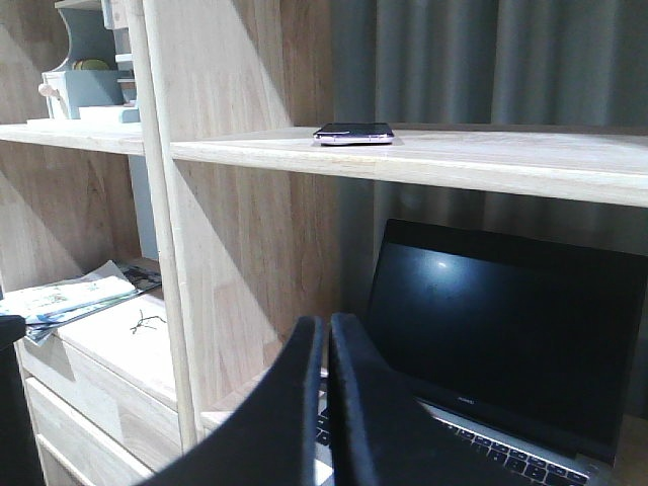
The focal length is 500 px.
Operator: Is the gap between the camera and point (234, 119) smaller than 50 in?
(A) No
(B) Yes
Robot: B
Operator: What distance is point (351, 242) from the camera at?
(A) 23.0 in
(B) 33.4 in
(C) 48.4 in
(D) 15.9 in
Robot: B
Operator: I need the actual distance from point (351, 376) to point (351, 242), not the on-screen one.
(A) 54.4 in
(B) 30.0 in
(C) 98.6 in
(D) 178.7 in
Robot: B
